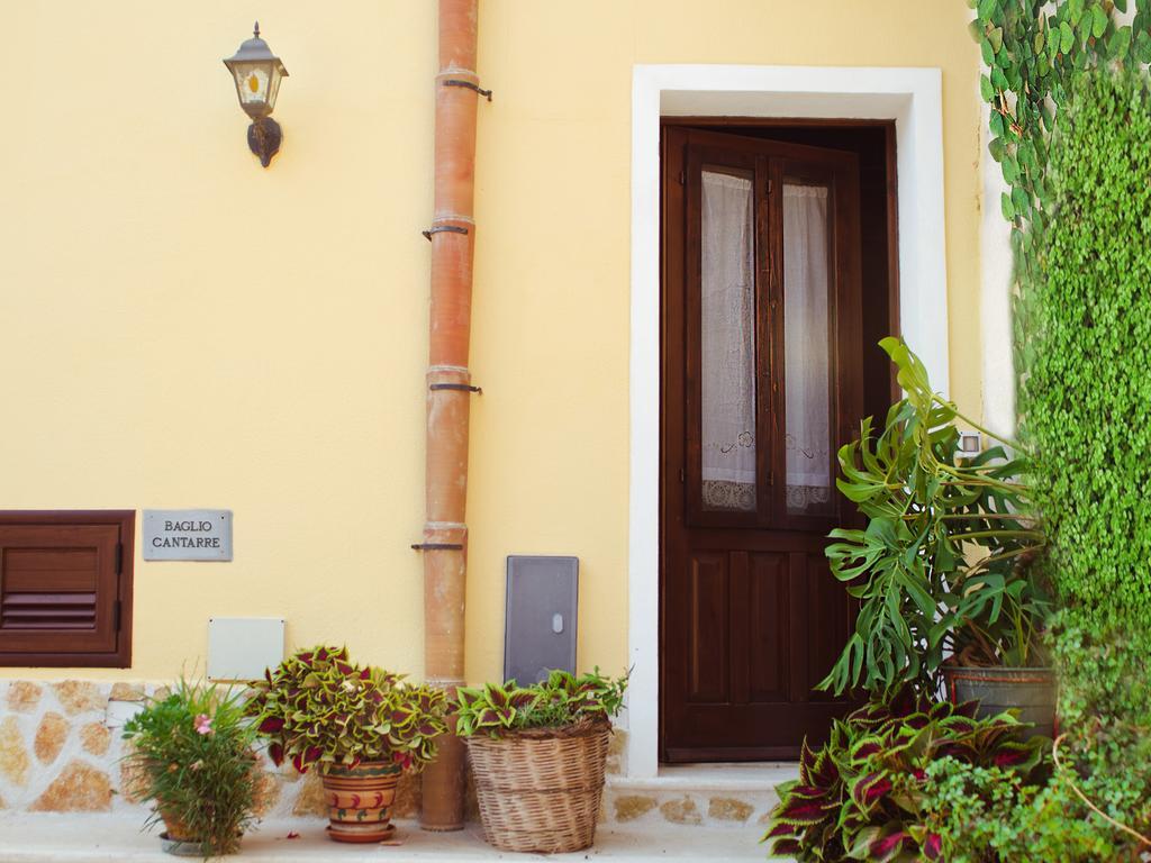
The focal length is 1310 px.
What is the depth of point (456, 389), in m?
4.637
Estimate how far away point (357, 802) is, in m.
4.215
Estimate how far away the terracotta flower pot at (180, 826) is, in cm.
398.4
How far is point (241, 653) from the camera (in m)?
4.645
